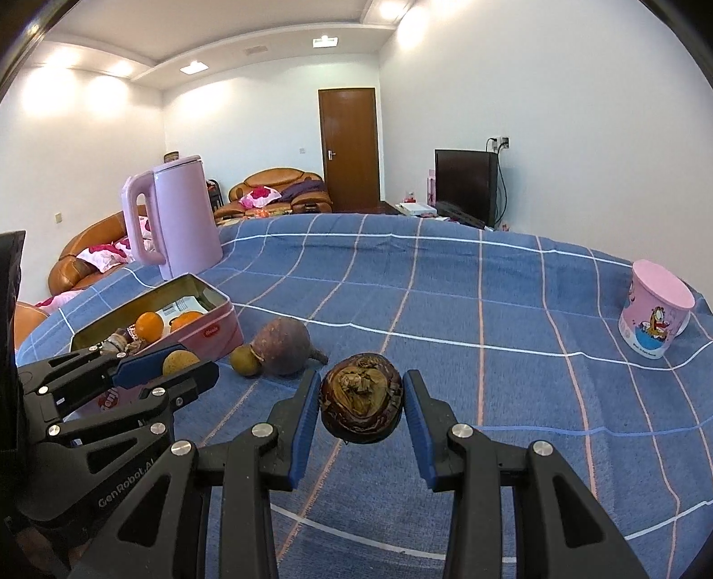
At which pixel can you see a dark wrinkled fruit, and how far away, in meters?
(362,403), 0.102 meters

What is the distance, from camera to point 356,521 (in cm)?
11.0

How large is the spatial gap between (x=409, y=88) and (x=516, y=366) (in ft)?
10.74

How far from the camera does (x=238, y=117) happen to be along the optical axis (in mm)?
3380

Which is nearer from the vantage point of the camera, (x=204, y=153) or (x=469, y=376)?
(x=469, y=376)

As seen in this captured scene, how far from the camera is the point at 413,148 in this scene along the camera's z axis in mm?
2777

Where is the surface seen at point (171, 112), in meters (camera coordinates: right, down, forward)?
(-2.999, -2.942, 3.059)

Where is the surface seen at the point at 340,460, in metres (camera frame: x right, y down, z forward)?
(-0.010, 0.105, 0.147)

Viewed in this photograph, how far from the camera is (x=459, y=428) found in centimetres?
7.2

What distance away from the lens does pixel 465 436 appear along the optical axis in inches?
2.67

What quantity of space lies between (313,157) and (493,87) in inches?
123.04

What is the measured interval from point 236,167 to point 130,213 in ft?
13.47

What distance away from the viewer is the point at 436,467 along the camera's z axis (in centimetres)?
6.1

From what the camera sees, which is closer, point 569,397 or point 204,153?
point 569,397

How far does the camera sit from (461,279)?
33.6 centimetres

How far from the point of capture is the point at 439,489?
0.06m

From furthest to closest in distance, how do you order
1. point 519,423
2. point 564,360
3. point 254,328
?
point 254,328
point 564,360
point 519,423

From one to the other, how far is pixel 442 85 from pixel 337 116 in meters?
2.30
